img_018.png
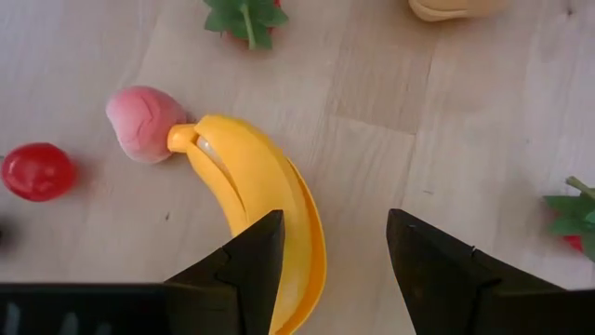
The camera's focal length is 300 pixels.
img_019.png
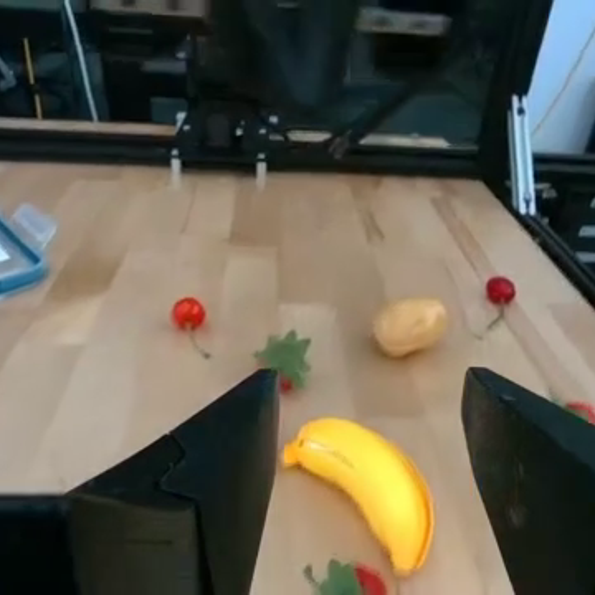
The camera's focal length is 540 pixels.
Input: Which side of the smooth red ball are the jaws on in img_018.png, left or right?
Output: right
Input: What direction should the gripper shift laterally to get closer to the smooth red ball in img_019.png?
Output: right
